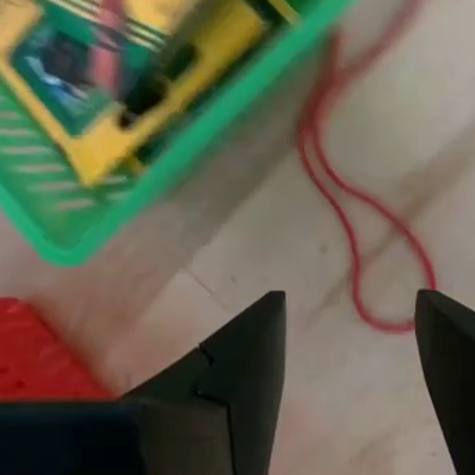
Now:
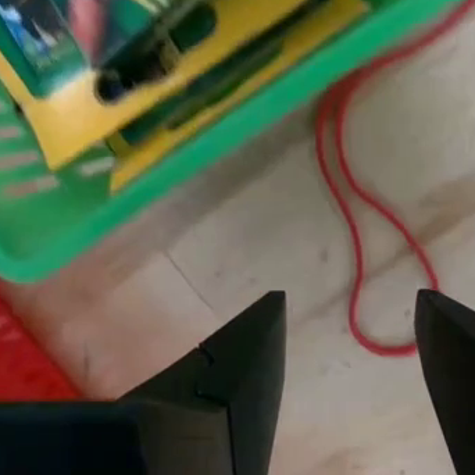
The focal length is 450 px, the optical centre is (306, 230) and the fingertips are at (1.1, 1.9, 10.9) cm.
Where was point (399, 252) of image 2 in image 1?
[387, 235]
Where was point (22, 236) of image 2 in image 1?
[67, 235]
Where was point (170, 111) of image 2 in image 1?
[171, 130]
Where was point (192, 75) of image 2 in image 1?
[185, 97]
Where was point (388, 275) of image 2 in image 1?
[382, 258]
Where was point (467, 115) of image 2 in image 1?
[423, 106]
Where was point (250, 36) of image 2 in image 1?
[226, 60]
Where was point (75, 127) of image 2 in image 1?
[102, 151]
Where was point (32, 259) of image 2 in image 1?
[74, 247]
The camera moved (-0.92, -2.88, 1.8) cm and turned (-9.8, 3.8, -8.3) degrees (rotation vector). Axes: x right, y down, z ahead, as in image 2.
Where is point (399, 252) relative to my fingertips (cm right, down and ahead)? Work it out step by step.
In image 1: (387, 235)
Lens distortion: small
Corrected for the turn = (387, 235) rotated by (9.8, -3.8, 8.3) degrees = (361, 168)
Parallax in y = 168 - 252 = -84 px
Pixels from centre = 168 - 230 = -62 px
Depth = (focal length × move down - pixels from centre × move ahead) / parallax = (450 × (-2.88) - (-62) × 1.8) / (-84) = (-1296 - (-111.6)) / (-84) = -1184.4 / (-84) = 14.1 cm
Right of the camera = (x - centre x) × depth / focal length = (399 - 306) × 14.1 / 450 = 2.9 cm
Down from the camera = (y - centre y) × depth / focal length = (252 - 230) × 14.1 / 450 = 0.7 cm
Offset = (right, down, depth) - fingertips = (2.9, 0.7, 14.1) - (1.1, 1.9, 10.9) = (1.8, -1.2, 3.2) cm
Would the fingertips close on that exact spot? no
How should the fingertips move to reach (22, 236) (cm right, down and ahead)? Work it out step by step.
In image 1: (67, 235)
Lens distortion: small
Corrected for the turn = (67, 235) rotated by (9.8, -3.8, 8.3) degrees = (30, 117)
Parallax in y = 117 - 236 = -119 px
Pixels from centre = 117 - 230 = -113 px
Depth = (focal length × move down - pixels from centre × move ahead) / parallax = (450 × (-2.88) - (-113) × 1.8) / (-119) = (-1296 - (-203.4)) / (-119) = -1092.6 / (-119) = 9.2 cm
Right of the camera = (x - centre x) × depth / focal length = (22 - 306) × 9.2 / 450 = -5.8 cm
Down from the camera = (y - centre y) × depth / focal length = (236 - 230) × 9.2 / 450 = 0.1 cm
Offset = (right, down, depth) - fingertips = (-5.8, 0.1, 9.2) - (1.1, 1.9, 10.9) = (-6.9, -1.8, -1.7) cm
Would the fingertips close on that exact spot? no
